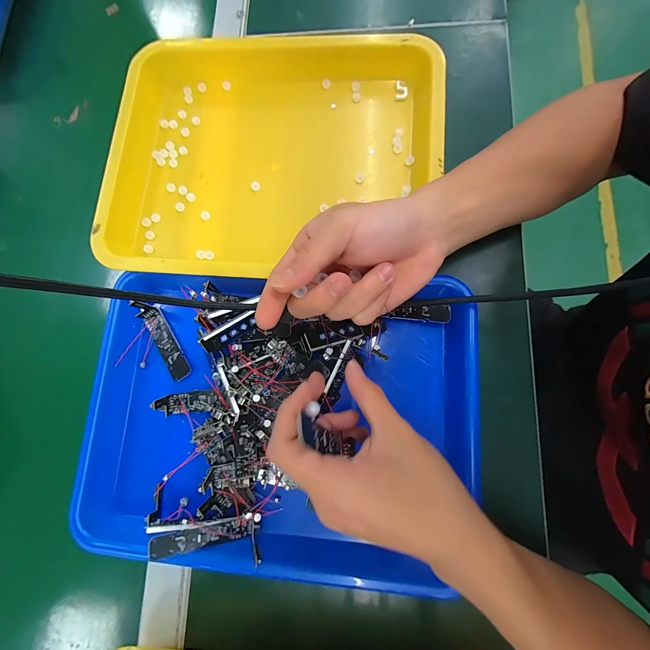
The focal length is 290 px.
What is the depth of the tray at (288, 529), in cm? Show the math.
Endpoints: (89, 409), (480, 456)
Physical span ≈ 33.3 cm
Span in pixels = sqrt((480 - 89)^2 + (456 - 409)^2) = 394 px
Distance = focal length * physical span / span in pixels = 290 * 33.3 / 394 = 24.5 cm
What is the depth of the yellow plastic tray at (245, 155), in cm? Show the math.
Endpoints: (107, 155), (445, 155)
Physical span ≈ 34.5 cm
Span in pixels = 445 - 107 = 338 px
Distance = focal length * physical span / span in pixels = 290 * 34.5 / 338 = 29.6 cm
